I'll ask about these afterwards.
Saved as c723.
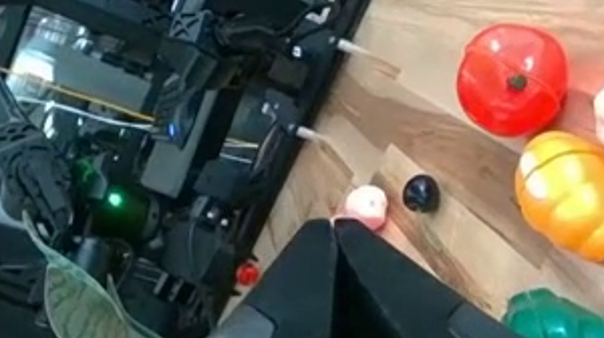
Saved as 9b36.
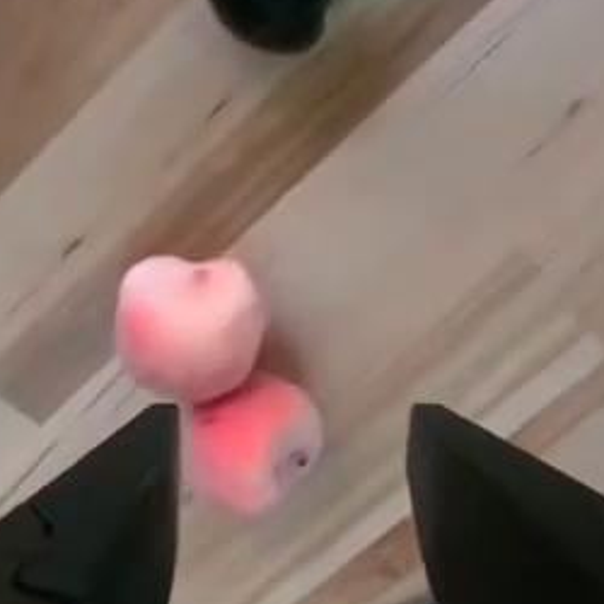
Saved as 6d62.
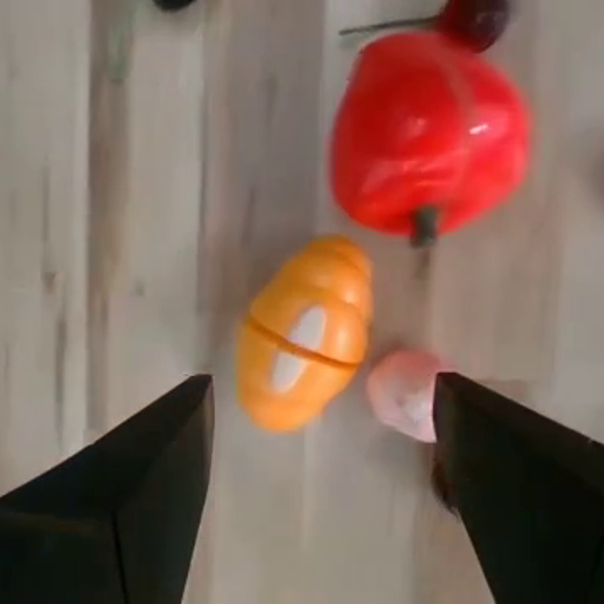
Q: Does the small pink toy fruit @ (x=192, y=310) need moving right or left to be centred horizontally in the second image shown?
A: right
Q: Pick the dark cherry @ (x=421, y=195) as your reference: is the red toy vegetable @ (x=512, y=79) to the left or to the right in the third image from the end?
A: right
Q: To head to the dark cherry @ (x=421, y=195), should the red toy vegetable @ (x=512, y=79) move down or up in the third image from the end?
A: down
